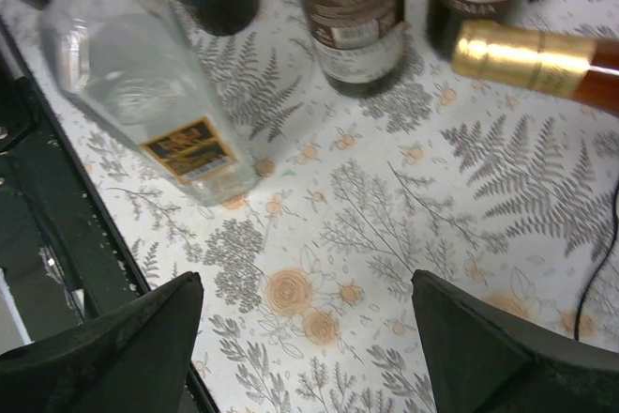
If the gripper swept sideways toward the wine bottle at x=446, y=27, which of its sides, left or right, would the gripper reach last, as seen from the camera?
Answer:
right
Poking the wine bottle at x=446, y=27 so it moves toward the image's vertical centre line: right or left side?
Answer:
right
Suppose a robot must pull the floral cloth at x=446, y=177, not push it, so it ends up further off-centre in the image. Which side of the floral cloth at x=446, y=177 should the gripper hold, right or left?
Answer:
right
